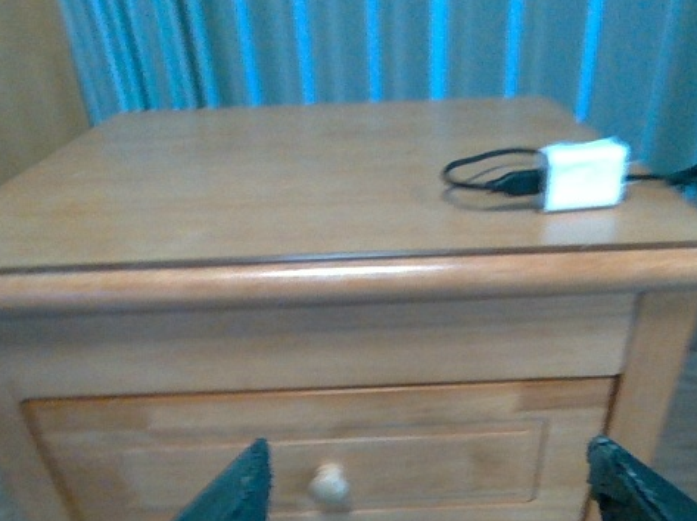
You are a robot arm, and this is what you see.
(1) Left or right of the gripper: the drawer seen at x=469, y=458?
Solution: Right
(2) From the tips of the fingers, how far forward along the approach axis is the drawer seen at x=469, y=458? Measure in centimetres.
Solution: 22.3 cm
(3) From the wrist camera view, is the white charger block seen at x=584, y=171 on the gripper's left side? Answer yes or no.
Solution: No
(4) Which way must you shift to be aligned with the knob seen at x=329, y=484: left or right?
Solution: Left
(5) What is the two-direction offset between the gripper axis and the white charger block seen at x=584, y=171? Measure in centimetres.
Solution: 11.2 cm to the right / 2.4 cm down
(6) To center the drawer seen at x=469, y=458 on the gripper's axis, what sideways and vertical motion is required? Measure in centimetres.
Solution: 5.6 cm to the right / 20.9 cm down
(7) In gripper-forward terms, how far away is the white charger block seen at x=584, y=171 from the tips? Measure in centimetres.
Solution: 26.0 cm
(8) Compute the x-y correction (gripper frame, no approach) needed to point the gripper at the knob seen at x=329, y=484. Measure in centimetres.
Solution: 3.8 cm to the left / 22.0 cm down
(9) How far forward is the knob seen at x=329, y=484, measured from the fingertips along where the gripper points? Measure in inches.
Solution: 8.2 in
